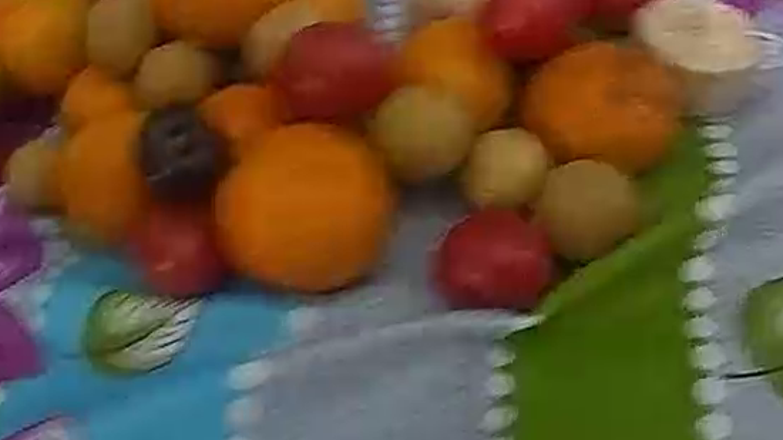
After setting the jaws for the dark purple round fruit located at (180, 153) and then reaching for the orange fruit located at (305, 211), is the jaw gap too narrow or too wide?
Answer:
too narrow
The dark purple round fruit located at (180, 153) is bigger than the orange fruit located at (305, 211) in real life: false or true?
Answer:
false
